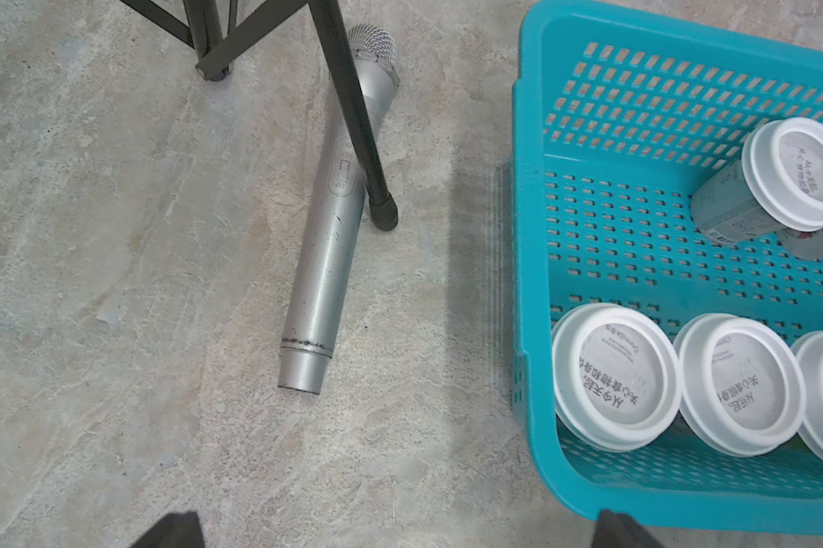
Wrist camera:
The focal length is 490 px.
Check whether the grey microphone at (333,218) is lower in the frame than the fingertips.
No.

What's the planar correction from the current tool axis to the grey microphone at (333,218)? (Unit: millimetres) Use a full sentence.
To line the gripper up with the grey microphone at (333,218) in its own frame, it should move 42 millimetres left and 31 millimetres down.

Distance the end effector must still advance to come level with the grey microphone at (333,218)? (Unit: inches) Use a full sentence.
Projected onto the approach axis, the distance from the fingertips to the grey microphone at (333,218) comes to 8.3 inches.

